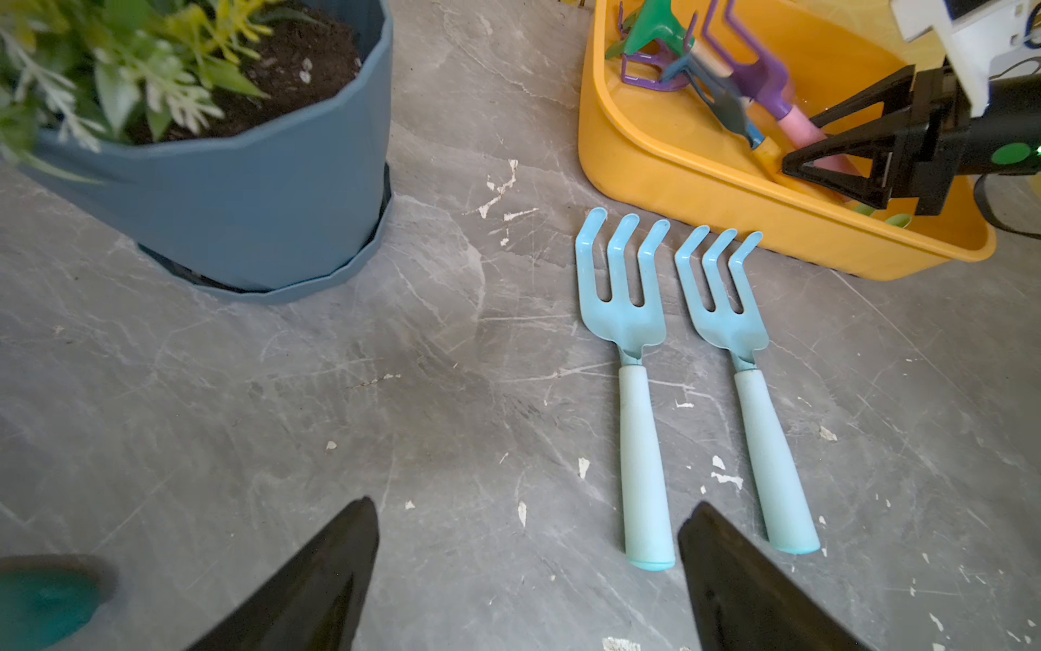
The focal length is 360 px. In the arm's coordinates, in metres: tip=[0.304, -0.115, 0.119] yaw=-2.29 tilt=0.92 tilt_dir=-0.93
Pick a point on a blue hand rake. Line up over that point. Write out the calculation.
Blue hand rake: pixel (627, 324)
Spot straight below the gripper: (470, 505)
Gap right in the picture: about 0.101 m
Gap up in the picture: about 0.105 m
Picture right, in the arm's axes = (cos(yaw), sin(yaw)) = (cos(-2.29), sin(-2.29)) = (-0.659, -0.752)
Picture up, in the arm's axes = (-sin(yaw), cos(yaw)) = (0.752, -0.659)
Move = gap right * picture right + gap up * picture up = 0.101 * (-0.659, -0.752) + 0.105 * (0.752, -0.659) = (0.012, -0.145) m
Target = tip + move = (0.304, -0.115) + (0.012, -0.145) = (0.316, -0.260) m
Length of the move = sqrt(0.012^2 + (-0.145)^2) = 0.145 m
Lined up already (within 0.02 m)? 0.145 >= 0.02, so no
